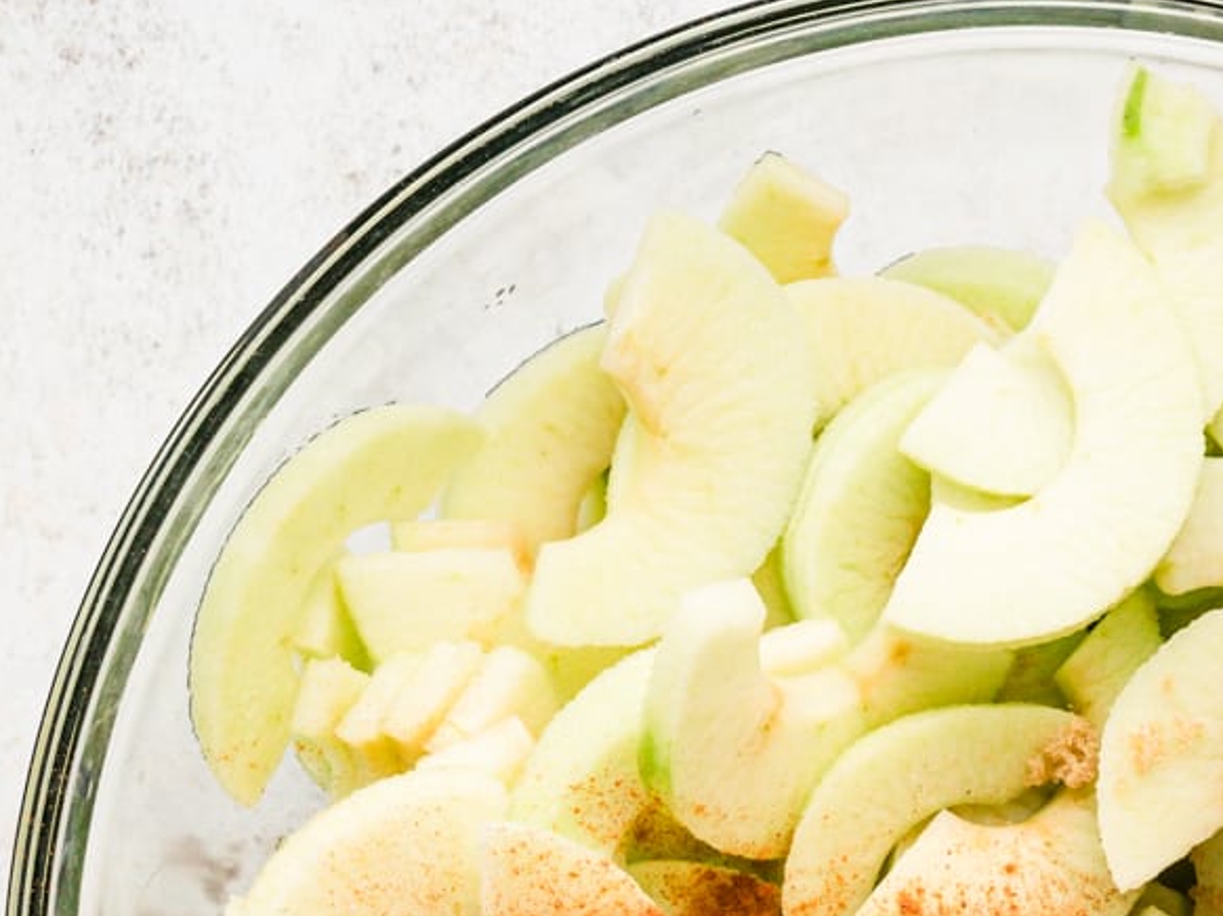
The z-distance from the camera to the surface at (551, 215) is 0.587 m.
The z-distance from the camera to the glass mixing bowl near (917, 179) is 0.592 m.
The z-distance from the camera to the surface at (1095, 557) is 0.518 m.
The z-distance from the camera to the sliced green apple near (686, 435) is 0.536 m.
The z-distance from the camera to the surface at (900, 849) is 0.533 m.
